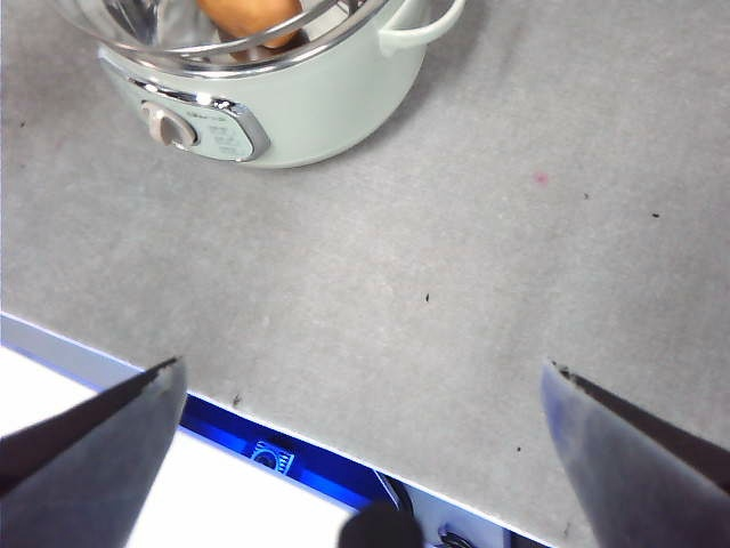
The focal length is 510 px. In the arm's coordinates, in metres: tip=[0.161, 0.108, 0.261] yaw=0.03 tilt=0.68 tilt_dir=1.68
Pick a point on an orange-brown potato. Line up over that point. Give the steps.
Orange-brown potato: at (249, 17)
Going straight down, the gripper lands at: (393, 413)
Gap right in the image ~ -0.096 m
Gap up in the image ~ 0.260 m
Image right, in the arm's axes = (cos(yaw), sin(yaw)) = (cos(0.03), sin(0.03)) = (1.000, 0.030)
Image up, in the arm's axes = (-sin(yaw), cos(yaw)) = (-0.030, 1.000)
Move = gap right * image right + gap up * image up = -0.096 * (1.000, 0.030) + 0.260 * (-0.030, 1.000) = (-0.104, 0.257) m
New position = tip + move = (0.161, 0.108) + (-0.104, 0.257) = (0.057, 0.365) m
Distance to move = sqrt((-0.104)**2 + 0.257**2) = 0.277 m
Already lined up (within 0.02 m)? 0.277 >= 0.02, so no
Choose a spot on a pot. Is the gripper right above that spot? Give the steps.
Pot: at (309, 96)
Going straight down, the gripper lands at: (393, 413)
Gap right in the image ~ -0.050 m
Gap up in the image ~ 0.192 m
Image right, in the arm's axes = (cos(yaw), sin(yaw)) = (cos(0.03), sin(0.03)) = (1.000, 0.030)
Image up, in the arm's axes = (-sin(yaw), cos(yaw)) = (-0.030, 1.000)
Move = gap right * image right + gap up * image up = -0.050 * (1.000, 0.030) + 0.192 * (-0.030, 1.000) = (-0.056, 0.191) m
New position = tip + move = (0.161, 0.108) + (-0.056, 0.191) = (0.105, 0.299) m
Distance to move = sqrt((-0.056)**2 + 0.191**2) = 0.199 m
Lined up (within 0.02 m)? 0.199 >= 0.02, so no
